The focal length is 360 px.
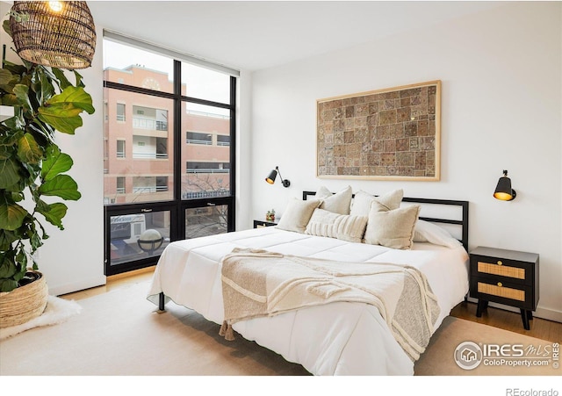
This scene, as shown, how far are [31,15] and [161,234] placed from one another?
2918 mm

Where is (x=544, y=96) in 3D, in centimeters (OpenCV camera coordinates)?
(211, -81, 287)

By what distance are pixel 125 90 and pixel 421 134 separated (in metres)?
3.17

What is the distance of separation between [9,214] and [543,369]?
143 inches

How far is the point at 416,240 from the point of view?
3.18m

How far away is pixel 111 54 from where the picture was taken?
3822 mm

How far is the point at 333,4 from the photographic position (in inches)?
120

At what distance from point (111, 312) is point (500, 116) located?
3685mm

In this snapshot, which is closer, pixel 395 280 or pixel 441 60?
pixel 395 280

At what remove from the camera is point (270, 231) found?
3658 millimetres

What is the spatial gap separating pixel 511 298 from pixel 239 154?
3563 millimetres

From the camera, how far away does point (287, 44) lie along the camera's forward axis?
3951 millimetres

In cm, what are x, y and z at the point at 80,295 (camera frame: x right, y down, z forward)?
(-190, 93, 340)

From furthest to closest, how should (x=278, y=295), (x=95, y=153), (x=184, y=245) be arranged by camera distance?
(x=95, y=153) → (x=184, y=245) → (x=278, y=295)

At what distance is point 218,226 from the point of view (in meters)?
5.06

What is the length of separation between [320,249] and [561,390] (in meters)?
1.63

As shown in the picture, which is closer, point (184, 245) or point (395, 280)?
point (395, 280)

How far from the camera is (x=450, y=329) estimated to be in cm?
268

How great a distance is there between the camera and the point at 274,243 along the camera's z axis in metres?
3.06

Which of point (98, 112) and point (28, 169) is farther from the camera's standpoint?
point (98, 112)

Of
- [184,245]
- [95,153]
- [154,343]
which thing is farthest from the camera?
[95,153]

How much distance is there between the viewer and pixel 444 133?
3.37 meters

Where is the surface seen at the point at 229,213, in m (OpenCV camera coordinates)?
(-0.74, 0.23, 5.14)
